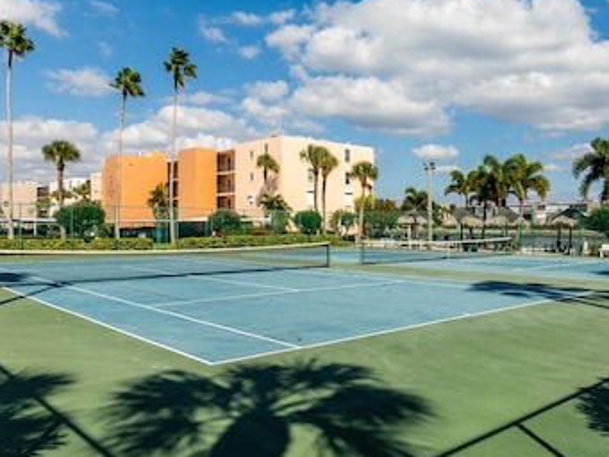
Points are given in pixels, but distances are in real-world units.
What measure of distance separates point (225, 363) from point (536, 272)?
18.3 m

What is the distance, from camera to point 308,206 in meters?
80.2

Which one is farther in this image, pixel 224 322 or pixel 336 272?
pixel 336 272

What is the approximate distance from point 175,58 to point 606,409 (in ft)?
164

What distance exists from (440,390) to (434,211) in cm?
6104

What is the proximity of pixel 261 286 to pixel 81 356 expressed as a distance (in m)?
9.68

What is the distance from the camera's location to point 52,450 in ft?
18.2

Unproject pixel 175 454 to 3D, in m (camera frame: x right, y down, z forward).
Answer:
(-1.18, 2.12, 5.29)

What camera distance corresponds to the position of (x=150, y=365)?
8.64 metres

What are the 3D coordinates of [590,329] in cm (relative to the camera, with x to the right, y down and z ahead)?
(593, 210, 1057)

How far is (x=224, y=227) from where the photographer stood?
171 ft

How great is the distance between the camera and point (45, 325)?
12.1 meters

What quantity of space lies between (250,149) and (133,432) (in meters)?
76.9

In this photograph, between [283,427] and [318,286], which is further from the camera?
[318,286]

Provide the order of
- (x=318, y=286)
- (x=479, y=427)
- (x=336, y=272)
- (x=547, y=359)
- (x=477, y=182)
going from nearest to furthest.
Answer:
(x=479, y=427) < (x=547, y=359) < (x=318, y=286) < (x=336, y=272) < (x=477, y=182)

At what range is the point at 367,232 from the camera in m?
59.9

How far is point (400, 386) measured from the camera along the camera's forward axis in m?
7.17

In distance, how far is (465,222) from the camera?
46.5 meters

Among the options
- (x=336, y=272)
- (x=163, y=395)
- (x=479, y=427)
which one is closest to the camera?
(x=479, y=427)

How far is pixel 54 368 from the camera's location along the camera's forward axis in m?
8.58

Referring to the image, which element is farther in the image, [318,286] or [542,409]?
[318,286]

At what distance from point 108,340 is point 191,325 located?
1.81 m

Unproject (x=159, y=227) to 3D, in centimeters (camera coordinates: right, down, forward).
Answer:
(-1226, -9, 4865)
